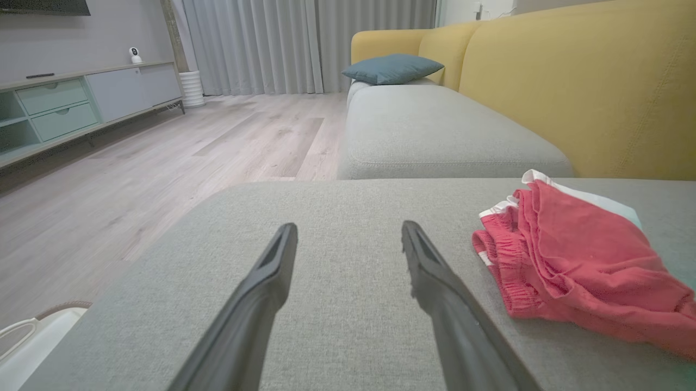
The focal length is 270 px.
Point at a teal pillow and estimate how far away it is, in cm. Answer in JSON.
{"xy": [395, 68], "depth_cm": 154.9}
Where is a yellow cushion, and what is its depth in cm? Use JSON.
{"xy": [580, 68], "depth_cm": 62.6}
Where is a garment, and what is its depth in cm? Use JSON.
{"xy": [576, 266], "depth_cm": 18.0}
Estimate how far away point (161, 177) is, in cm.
137.6
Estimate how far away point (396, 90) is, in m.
1.261
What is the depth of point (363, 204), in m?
0.373
